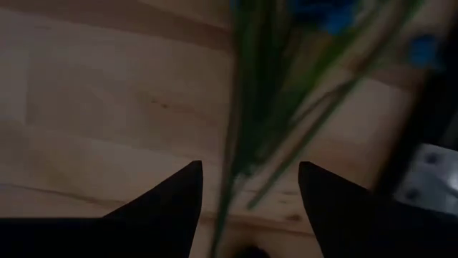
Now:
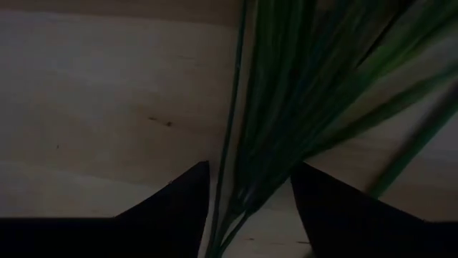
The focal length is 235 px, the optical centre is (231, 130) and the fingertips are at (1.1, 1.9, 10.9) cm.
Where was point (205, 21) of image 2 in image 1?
[196, 42]
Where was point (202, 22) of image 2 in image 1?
[195, 43]
